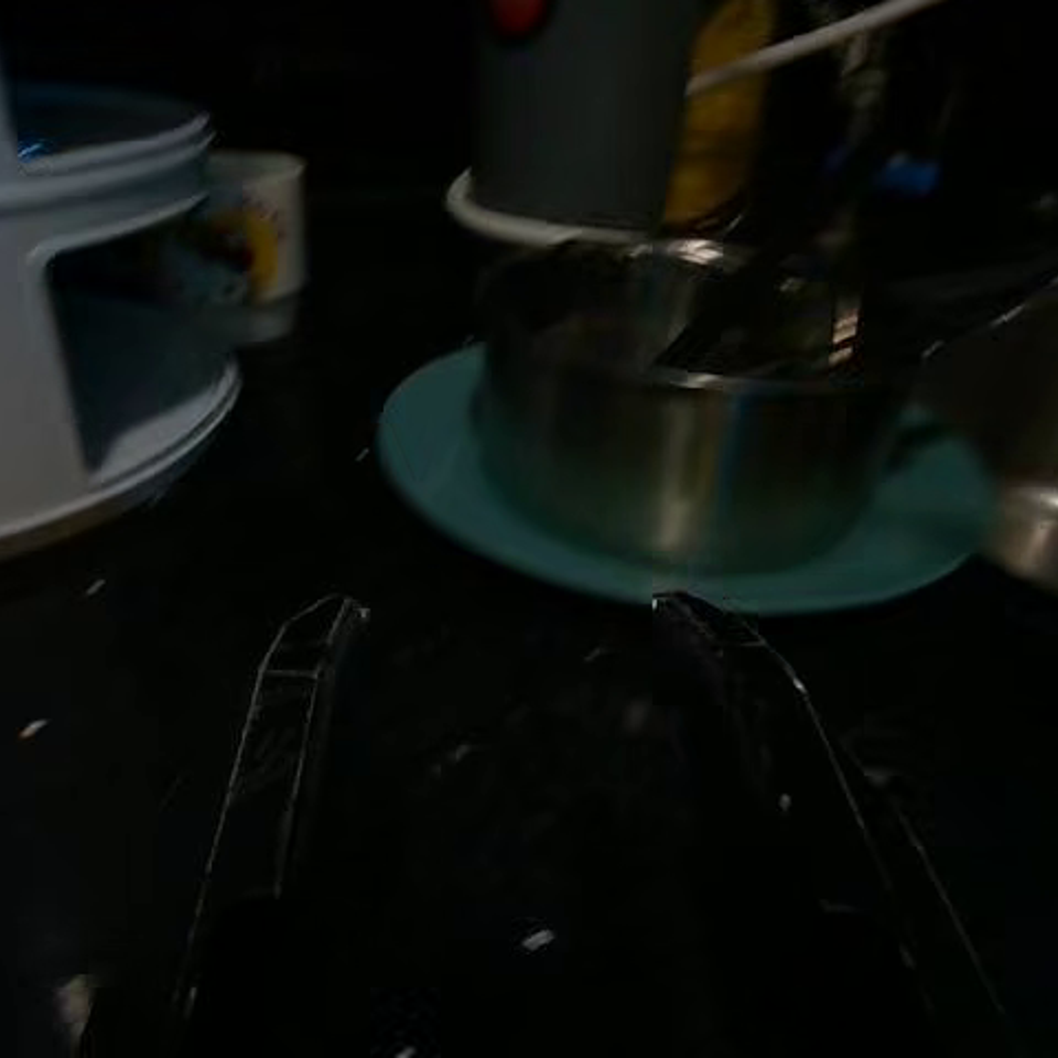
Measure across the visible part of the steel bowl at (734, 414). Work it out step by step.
True size ≈ 12.9 cm
Edges: (488, 353), (886, 452)
Size in the image = √((886 - 488)² + (452 - 353)²) = 410 px
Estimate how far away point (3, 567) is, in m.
0.272
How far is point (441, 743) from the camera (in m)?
0.216
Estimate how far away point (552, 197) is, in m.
0.467
